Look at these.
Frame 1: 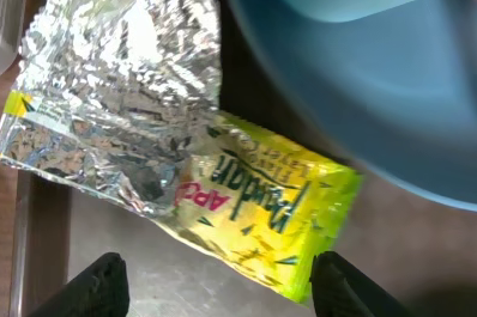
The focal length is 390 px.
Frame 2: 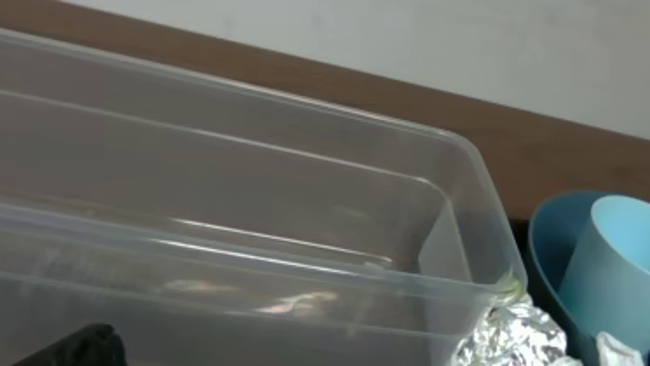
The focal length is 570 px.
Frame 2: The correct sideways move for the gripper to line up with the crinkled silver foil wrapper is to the right.
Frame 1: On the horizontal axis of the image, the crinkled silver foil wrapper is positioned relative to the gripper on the left.
